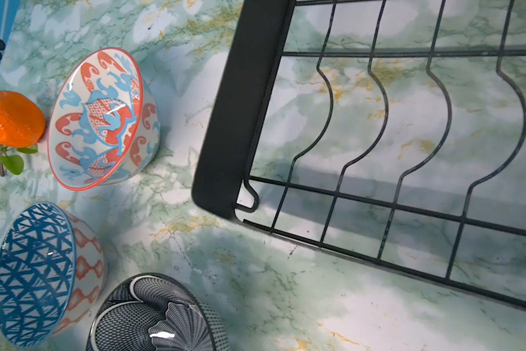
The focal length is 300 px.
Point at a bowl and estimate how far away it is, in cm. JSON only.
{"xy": [51, 264], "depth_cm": 29.8}
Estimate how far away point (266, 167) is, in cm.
24.2
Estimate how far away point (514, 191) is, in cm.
17.3
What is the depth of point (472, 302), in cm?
17.4
